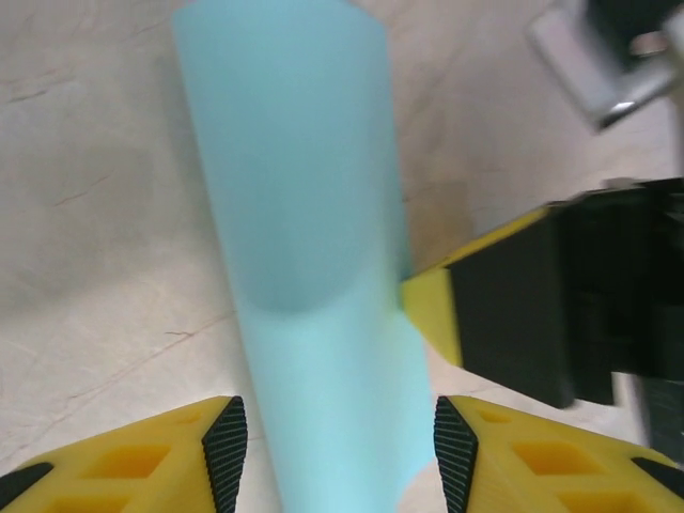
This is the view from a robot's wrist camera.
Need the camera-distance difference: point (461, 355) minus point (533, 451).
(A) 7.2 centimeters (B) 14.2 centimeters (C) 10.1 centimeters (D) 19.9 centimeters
A
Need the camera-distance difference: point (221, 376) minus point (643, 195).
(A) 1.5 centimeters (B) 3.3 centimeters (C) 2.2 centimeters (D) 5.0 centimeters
B
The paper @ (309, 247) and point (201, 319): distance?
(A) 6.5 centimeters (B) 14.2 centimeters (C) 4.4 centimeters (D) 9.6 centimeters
C
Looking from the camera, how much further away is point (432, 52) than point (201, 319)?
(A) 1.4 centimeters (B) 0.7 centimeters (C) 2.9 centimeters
C
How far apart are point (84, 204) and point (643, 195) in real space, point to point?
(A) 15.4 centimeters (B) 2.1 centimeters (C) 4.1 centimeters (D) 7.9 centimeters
A
